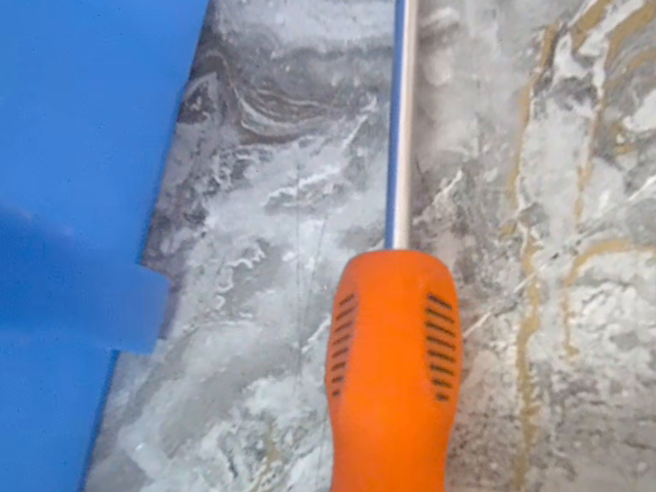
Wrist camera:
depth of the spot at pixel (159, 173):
133 mm
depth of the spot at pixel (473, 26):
120 mm
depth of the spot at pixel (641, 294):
98 mm
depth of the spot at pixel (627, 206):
102 mm
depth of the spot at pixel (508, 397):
101 mm
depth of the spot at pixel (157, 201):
135 mm
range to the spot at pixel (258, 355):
119 mm
